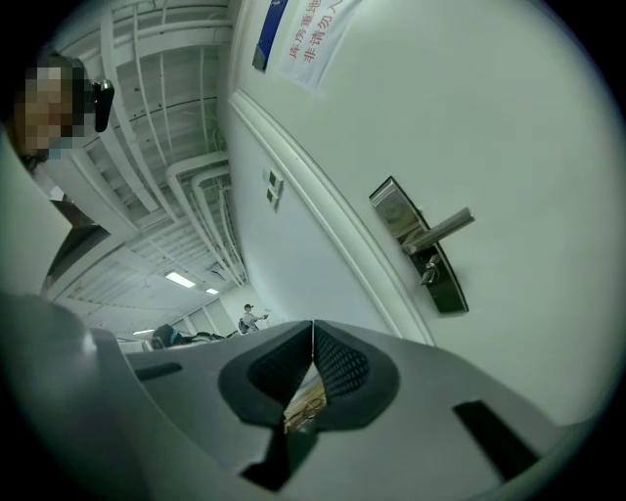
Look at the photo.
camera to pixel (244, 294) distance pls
352 cm
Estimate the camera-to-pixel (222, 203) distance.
136 cm
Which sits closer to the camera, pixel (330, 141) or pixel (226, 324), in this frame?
pixel (330, 141)
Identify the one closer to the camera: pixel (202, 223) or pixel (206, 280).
pixel (202, 223)
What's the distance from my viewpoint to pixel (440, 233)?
17 cm
